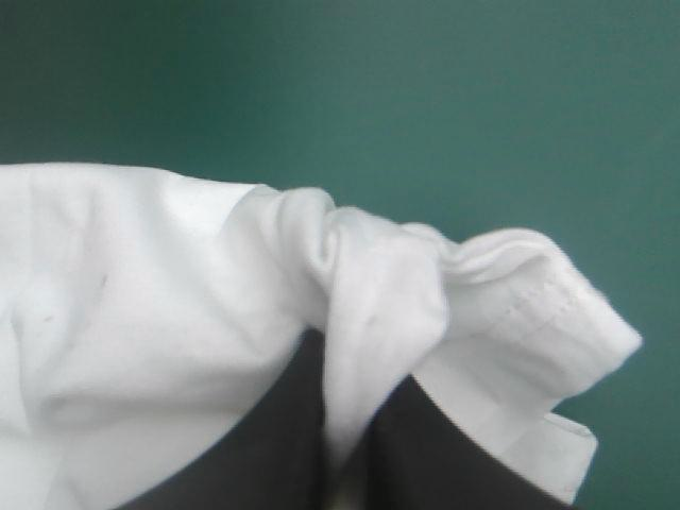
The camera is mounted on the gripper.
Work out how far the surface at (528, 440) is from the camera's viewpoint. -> 5.6 inches
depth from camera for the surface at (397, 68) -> 6.4 inches
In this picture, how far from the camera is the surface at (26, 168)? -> 5.9 inches
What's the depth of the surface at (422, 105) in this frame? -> 6.3 inches
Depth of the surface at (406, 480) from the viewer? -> 2.6 inches
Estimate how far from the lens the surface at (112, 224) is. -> 5.5 inches
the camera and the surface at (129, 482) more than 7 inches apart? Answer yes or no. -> No
